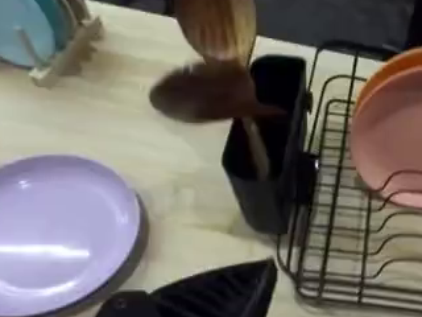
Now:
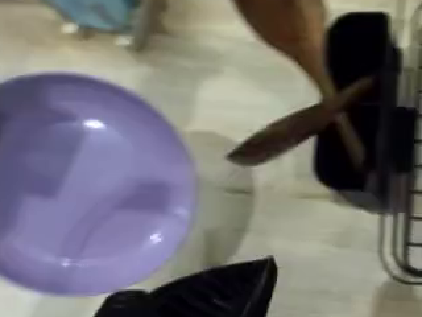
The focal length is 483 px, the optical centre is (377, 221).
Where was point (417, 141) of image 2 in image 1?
[318, 185]
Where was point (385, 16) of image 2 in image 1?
[304, 62]
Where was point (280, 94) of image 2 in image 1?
[187, 139]
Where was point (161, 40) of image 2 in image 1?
[74, 81]
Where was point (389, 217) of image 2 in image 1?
[285, 247]
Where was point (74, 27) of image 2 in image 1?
out of view
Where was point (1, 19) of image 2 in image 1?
out of view
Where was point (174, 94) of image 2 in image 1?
[80, 125]
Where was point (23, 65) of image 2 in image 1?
out of view
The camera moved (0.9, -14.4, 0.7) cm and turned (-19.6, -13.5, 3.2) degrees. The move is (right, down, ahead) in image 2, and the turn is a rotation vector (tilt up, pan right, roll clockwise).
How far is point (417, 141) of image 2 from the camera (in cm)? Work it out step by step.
In image 1: (318, 185)
Lens distortion: small
Corrected for the turn = (318, 185) rotated by (19.6, 13.5, -3.2) degrees = (426, 7)
Parallax in y = 7 - 141 = -134 px
Pixels from centre = 7 - 221 = -214 px
Depth = (focal length * move down - pixels from centre * move ahead) / parallax = (483 * (-14.4) - (-214) * 0.7) / (-134) = (-6955.2 - (-149.8)) / (-134) = -6805.4 / (-134) = 50.8 cm
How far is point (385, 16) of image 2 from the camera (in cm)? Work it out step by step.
In image 1: (304, 62)
Lens distortion: small
Corrected for the turn = (304, 62) rotated by (19.6, 13.5, -3.2) degrees = (401, -149)
Parallax in y = -149 - 16 = -165 px
Pixels from centre = -149 - 221 = -370 px
Depth = (focal length * move down - pixels from centre * move ahead) / parallax = (483 * (-14.4) - (-370) * 0.7) / (-165) = (-6955.2 - (-259)) / (-165) = -6696.2 / (-165) = 40.6 cm
